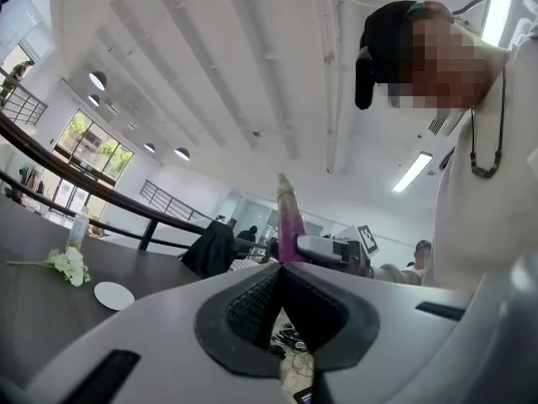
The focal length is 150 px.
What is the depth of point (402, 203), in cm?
311.7
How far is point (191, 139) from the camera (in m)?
5.330
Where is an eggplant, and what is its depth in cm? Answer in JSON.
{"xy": [292, 224], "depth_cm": 21.4}
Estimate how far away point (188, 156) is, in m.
4.172
